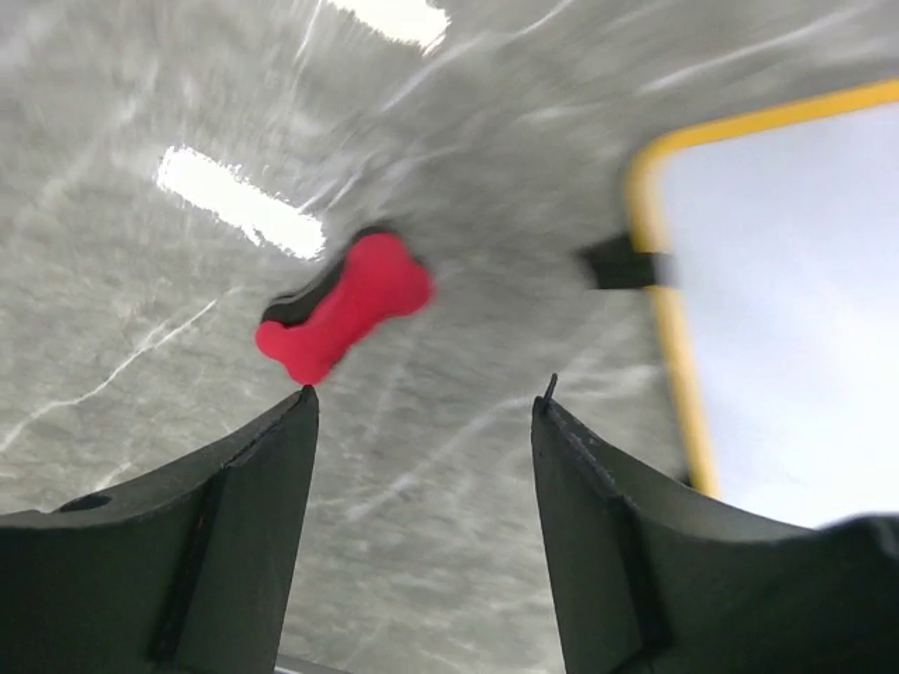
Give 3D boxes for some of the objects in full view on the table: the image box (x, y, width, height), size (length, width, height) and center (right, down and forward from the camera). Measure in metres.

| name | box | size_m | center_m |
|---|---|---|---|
| red bone-shaped toy | [256, 226, 178, 159] | [0.071, 0.035, 0.025] | [-0.043, -0.014, 0.225] |

